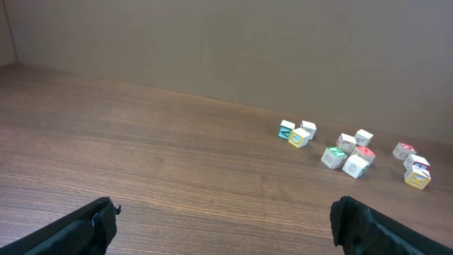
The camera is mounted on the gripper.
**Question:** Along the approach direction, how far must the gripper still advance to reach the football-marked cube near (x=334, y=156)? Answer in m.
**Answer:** ~0.299 m

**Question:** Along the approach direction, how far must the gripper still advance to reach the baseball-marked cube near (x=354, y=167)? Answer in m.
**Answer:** ~0.283 m

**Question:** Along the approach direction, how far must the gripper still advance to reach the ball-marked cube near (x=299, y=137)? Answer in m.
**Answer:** ~0.355 m

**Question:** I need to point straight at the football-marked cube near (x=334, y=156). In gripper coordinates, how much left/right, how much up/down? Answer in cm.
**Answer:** 20.5 cm right, 16.8 cm down

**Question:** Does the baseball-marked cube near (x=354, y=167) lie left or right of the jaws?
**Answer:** right

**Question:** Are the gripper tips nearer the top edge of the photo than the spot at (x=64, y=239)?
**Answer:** yes

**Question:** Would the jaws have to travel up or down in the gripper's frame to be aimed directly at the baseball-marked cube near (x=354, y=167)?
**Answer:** down

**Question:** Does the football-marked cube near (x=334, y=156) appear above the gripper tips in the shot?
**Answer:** yes

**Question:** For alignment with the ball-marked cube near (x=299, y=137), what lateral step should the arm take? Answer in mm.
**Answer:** 152 mm right

